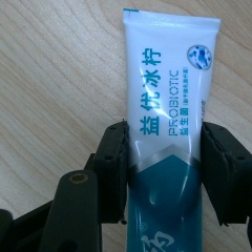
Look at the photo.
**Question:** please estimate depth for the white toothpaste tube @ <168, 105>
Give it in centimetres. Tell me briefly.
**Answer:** The white toothpaste tube @ <168, 105> has a depth from the camera of 8.4 cm.

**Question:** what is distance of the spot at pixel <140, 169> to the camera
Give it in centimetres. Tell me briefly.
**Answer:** The range from the camera to the spot at pixel <140, 169> is 8.3 cm.

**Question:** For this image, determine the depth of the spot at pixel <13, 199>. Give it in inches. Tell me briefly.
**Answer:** The range from the camera to the spot at pixel <13, 199> is 4.5 in.

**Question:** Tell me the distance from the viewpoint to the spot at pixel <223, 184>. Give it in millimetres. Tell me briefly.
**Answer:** The z-distance from the camera to the spot at pixel <223, 184> is 70 mm.

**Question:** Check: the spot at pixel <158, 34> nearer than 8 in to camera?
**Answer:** yes

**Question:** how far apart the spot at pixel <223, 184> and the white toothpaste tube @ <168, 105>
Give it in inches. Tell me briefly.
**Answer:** The distance from the spot at pixel <223, 184> to the white toothpaste tube @ <168, 105> is 1.3 in.

